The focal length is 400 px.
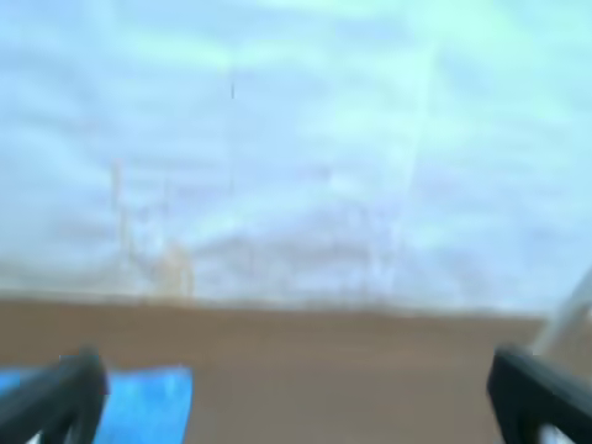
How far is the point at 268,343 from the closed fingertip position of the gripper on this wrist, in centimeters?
55.5

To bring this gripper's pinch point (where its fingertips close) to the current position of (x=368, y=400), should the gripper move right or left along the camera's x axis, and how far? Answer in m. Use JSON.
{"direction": "right", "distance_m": 0.100}

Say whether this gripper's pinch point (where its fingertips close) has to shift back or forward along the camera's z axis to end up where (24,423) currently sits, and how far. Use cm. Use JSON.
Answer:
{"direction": "back", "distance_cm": 2.5}

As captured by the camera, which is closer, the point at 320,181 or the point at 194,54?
the point at 194,54

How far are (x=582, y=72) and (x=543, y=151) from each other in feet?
0.419

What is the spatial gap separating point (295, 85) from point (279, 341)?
394mm

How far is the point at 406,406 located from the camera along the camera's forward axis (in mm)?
543

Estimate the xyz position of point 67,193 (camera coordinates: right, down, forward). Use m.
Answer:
(-0.361, -0.046, 0.620)

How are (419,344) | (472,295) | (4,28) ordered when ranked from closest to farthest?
1. (4,28)
2. (419,344)
3. (472,295)

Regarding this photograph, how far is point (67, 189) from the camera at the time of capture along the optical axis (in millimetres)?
618

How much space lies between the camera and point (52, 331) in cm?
59.6

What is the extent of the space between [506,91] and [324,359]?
501mm

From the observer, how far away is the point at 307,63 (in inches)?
23.11

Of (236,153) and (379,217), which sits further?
(379,217)

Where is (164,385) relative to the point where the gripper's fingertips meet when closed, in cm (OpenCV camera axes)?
(-17.1, 17.9, 42.2)

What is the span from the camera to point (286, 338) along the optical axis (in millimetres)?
641

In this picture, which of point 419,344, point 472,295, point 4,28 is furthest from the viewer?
point 472,295

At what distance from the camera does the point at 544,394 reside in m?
0.073

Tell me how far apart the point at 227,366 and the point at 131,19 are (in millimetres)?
506

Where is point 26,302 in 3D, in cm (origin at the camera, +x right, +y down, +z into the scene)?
(-44.6, 13.4, 64.6)

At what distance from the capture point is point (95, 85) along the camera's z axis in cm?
57.1

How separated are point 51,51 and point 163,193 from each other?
249 millimetres

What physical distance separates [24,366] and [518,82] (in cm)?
82.9

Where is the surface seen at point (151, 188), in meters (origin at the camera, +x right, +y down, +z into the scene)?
(-0.230, -0.054, 0.630)

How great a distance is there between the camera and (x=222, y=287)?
70.2 centimetres

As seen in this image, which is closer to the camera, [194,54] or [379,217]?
[194,54]

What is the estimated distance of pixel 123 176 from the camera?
0.620 metres
